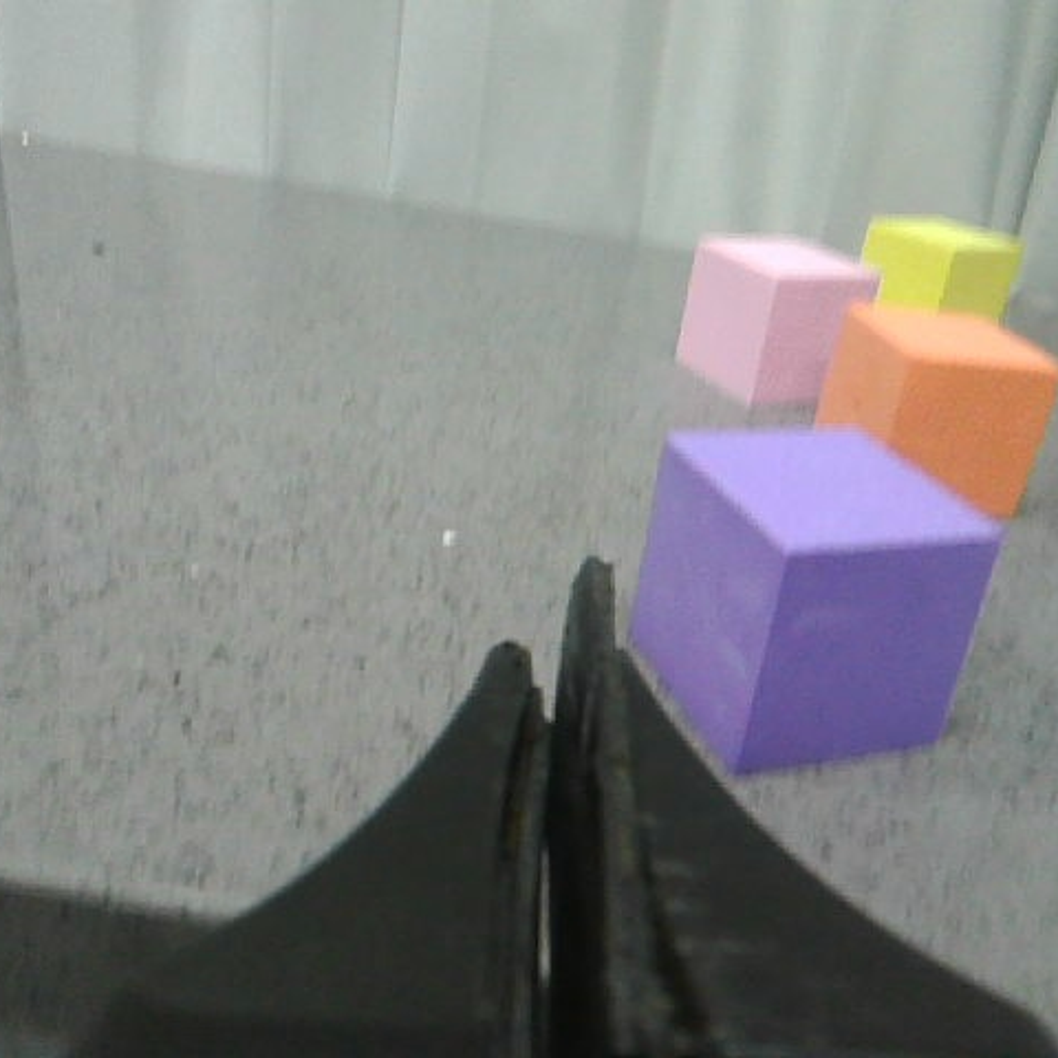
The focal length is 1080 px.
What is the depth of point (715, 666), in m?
0.26
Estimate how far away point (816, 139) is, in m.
0.75
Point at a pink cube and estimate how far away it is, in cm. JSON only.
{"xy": [768, 296], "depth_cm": 46.9}
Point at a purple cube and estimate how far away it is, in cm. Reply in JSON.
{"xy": [812, 585], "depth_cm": 23.3}
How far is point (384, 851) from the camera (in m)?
0.08
